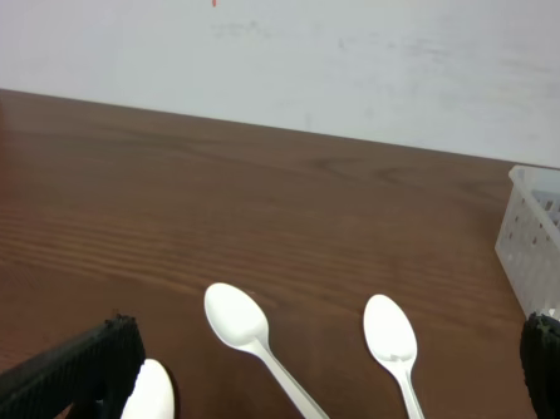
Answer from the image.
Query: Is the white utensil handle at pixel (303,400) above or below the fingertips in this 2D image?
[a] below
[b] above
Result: [a] below
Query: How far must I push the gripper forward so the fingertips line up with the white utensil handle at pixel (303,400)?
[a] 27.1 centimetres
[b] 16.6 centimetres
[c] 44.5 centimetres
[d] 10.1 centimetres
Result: [d] 10.1 centimetres
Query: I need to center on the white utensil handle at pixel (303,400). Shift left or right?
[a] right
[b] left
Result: [b] left
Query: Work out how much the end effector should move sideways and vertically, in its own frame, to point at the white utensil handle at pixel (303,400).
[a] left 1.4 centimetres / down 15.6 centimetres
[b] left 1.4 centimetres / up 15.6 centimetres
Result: [a] left 1.4 centimetres / down 15.6 centimetres
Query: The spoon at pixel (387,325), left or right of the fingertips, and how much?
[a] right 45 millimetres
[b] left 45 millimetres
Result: [a] right 45 millimetres
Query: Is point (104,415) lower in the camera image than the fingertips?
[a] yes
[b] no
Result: [a] yes
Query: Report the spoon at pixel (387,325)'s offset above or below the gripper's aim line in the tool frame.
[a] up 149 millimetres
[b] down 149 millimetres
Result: [b] down 149 millimetres
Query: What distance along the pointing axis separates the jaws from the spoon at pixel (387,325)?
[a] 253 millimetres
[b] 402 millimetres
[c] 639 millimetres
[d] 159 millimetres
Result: [d] 159 millimetres
